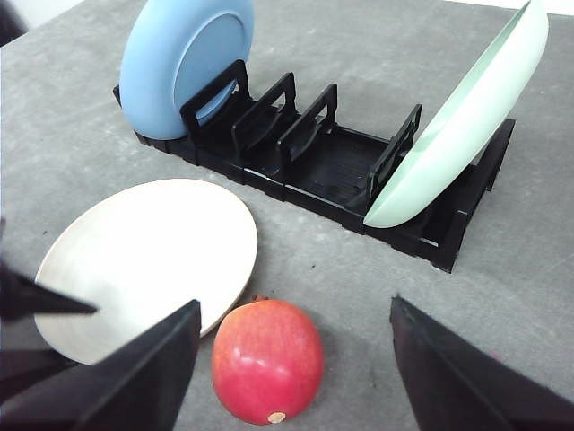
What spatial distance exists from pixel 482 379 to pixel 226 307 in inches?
11.10

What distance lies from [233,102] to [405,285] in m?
0.299

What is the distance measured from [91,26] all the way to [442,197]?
0.742m

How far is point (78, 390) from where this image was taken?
76 millimetres

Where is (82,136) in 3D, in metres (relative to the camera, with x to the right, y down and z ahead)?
(-0.284, -0.104, 0.544)

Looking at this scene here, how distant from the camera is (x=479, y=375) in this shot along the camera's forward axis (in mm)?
81

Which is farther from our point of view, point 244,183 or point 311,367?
point 244,183

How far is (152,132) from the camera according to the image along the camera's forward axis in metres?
0.427

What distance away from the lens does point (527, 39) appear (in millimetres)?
232

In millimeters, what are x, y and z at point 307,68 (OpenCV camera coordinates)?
(18, -207, 578)

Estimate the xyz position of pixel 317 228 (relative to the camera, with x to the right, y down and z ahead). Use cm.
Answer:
(2.2, 1.4, 39.7)

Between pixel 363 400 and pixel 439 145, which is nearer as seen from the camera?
pixel 439 145

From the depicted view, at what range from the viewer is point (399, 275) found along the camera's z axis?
0.353 metres

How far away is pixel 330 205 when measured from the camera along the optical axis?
1.271 ft

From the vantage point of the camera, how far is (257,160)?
1.477ft

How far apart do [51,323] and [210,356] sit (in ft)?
0.473

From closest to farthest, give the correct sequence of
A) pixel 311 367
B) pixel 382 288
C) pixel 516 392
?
1. pixel 516 392
2. pixel 311 367
3. pixel 382 288

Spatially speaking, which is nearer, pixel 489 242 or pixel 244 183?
pixel 489 242

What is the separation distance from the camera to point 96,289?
386 mm

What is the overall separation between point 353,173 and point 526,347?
0.218m

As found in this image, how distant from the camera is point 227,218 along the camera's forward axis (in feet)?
1.363

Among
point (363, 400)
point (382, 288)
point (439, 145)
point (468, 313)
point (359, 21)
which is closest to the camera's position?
point (439, 145)

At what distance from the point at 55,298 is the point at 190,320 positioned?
0.270m
